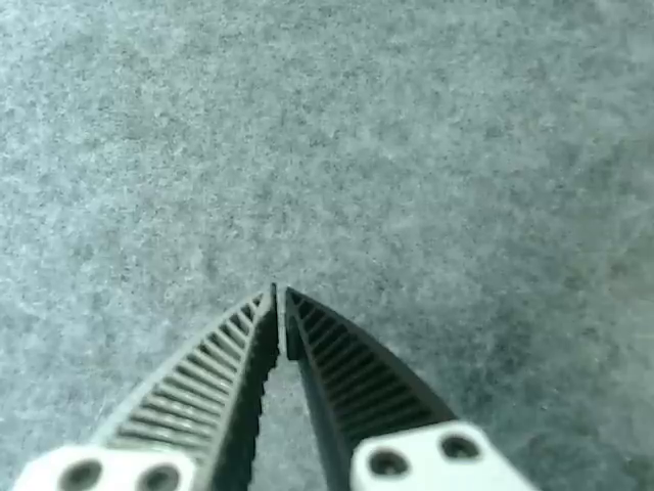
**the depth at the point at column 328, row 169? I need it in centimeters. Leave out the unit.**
15.3

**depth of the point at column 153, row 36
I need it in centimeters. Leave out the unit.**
16.8

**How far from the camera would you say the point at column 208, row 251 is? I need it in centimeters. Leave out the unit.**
14.8

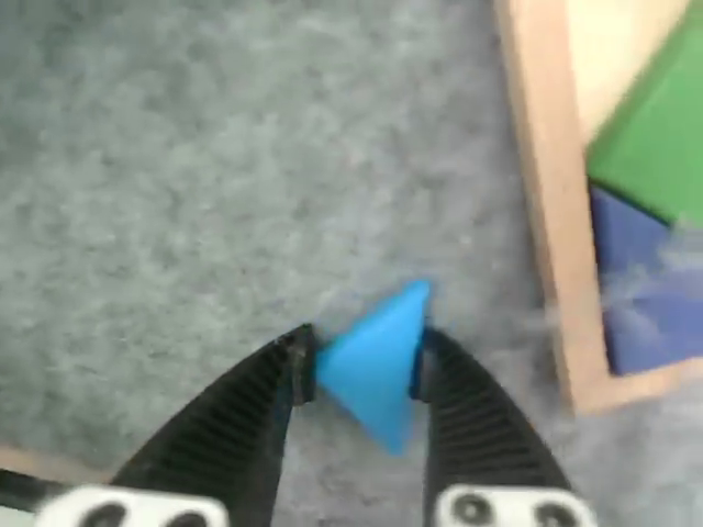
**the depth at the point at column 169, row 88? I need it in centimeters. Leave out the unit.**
9.8

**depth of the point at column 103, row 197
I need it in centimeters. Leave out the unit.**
10.6

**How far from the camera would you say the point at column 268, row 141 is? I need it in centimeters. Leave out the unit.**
10.3

